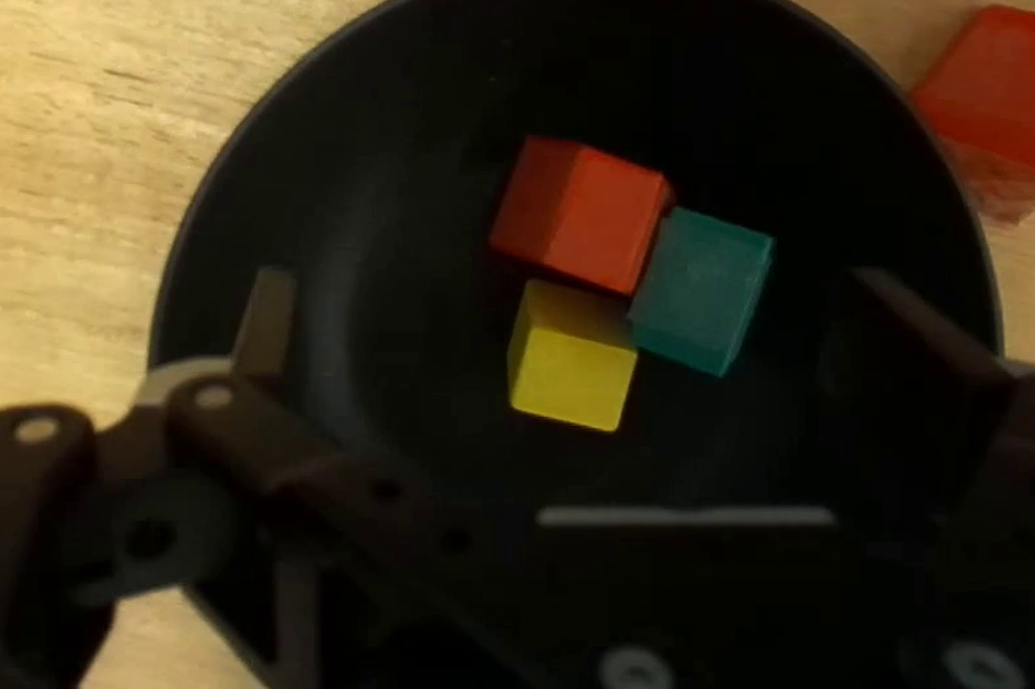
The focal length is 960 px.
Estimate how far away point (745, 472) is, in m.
0.247
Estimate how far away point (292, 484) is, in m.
0.092
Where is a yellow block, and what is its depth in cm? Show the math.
Pixel: (571, 345)
Edges: (512, 341), (633, 371)
Apparent span = sqrt((633 - 512)^2 + (371 - 341)^2) = 125 px
Real span: about 2.9 cm
Depth = focal length * real span / apparent span = 960 * 2.9 / 125 = 22.3 cm
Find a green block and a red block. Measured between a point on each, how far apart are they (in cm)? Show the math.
Green block: at (710, 259), depth: about 21.7 cm
Red block: at (583, 207), depth: about 21.5 cm
Offset across the image: about 3.1 cm
Depth offset = 21.7 - 21.5 = 0.2 cm
Total distance = sqrt(offset across the image^2 + depth offset^2) = sqrt(3.1^2 + 0.2^2) = 3.1 cm
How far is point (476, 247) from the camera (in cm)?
24.9
